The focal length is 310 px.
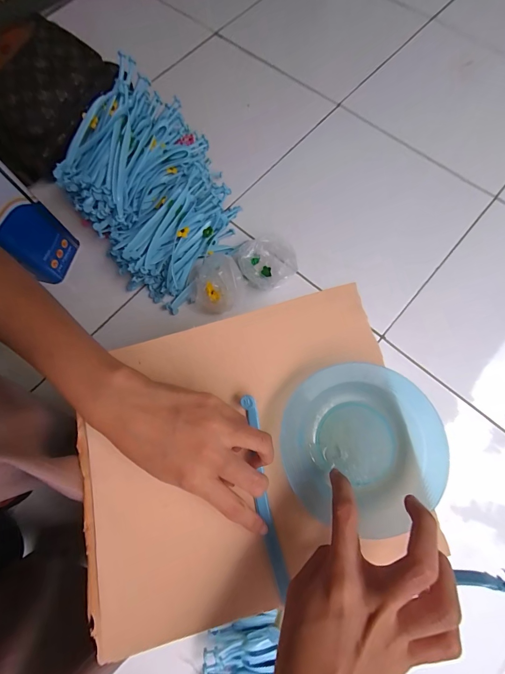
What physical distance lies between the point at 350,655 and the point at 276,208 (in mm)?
711

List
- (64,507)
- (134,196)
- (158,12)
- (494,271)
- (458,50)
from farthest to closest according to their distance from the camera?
(158,12), (458,50), (494,271), (134,196), (64,507)

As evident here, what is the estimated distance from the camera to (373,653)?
17.3 cm

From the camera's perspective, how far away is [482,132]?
2.672ft

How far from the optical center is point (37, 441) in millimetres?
227

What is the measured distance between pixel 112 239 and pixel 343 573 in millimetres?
551

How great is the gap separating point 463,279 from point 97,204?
2.382 ft

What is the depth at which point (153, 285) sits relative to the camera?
1.870 ft

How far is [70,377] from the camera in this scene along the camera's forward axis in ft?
0.733

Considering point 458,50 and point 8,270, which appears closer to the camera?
point 8,270

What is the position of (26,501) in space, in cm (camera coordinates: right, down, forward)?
(-35.2, 25.6, 48.2)

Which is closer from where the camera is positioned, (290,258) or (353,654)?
(353,654)

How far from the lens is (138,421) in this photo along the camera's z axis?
0.721 ft

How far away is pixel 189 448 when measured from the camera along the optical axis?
21.8 cm

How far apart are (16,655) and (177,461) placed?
167 millimetres

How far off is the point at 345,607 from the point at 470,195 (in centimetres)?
72.9

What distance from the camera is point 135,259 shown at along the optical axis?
518 millimetres

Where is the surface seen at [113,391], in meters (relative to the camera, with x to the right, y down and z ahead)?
(-0.101, 0.039, 0.223)

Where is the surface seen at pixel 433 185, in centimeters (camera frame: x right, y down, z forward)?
(37.5, -31.5, 64.1)

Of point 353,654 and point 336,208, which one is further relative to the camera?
point 336,208

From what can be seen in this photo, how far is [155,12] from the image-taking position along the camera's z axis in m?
0.802

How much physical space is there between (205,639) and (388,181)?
860 mm

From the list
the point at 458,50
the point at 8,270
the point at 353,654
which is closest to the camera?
the point at 353,654
